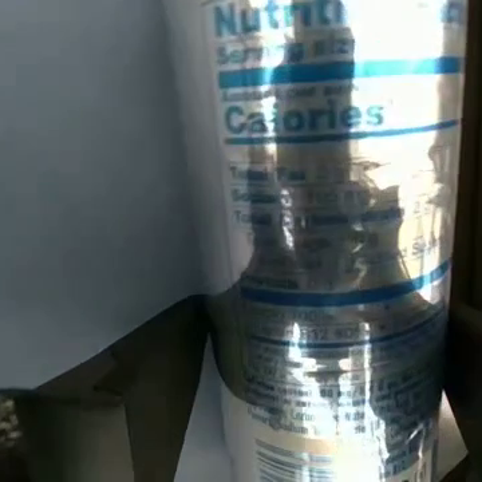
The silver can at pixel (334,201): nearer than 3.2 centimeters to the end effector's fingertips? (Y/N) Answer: N
